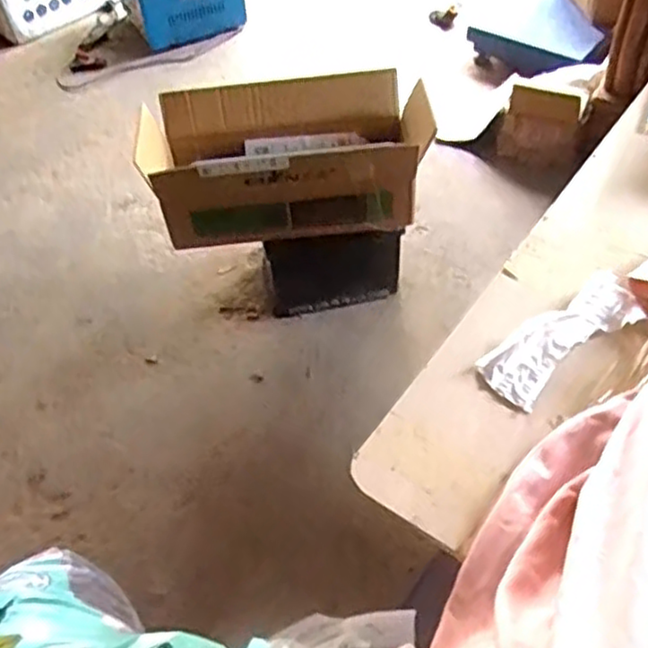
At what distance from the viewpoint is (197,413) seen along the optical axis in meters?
1.13

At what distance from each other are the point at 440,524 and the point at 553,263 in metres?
0.30

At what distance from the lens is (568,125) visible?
4.384ft

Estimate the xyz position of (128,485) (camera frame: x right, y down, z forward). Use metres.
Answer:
(-0.296, 0.244, 1.069)

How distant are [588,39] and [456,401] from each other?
1178mm

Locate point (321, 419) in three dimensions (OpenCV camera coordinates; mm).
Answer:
(-4, 153, 1125)

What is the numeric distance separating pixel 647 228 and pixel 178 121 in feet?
2.25

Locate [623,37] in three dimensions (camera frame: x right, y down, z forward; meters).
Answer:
(0.514, -0.493, 1.211)

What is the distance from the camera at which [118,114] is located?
1630 millimetres

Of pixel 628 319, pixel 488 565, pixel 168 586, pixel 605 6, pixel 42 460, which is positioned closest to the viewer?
pixel 488 565

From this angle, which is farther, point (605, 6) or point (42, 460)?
point (605, 6)

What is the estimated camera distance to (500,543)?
1.696ft

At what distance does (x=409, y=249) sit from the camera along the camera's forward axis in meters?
1.27

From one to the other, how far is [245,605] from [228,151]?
67.7cm

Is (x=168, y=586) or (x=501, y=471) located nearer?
(x=501, y=471)

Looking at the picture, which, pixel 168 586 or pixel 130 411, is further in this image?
pixel 130 411

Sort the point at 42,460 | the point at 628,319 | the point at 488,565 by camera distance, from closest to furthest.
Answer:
the point at 488,565, the point at 628,319, the point at 42,460

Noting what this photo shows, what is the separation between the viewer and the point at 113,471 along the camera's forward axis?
108.0 centimetres

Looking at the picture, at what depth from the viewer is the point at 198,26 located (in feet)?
5.51

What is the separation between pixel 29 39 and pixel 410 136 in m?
1.18

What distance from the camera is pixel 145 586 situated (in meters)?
0.97

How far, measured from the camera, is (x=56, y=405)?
1.15m

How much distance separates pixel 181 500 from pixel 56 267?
55.3 cm
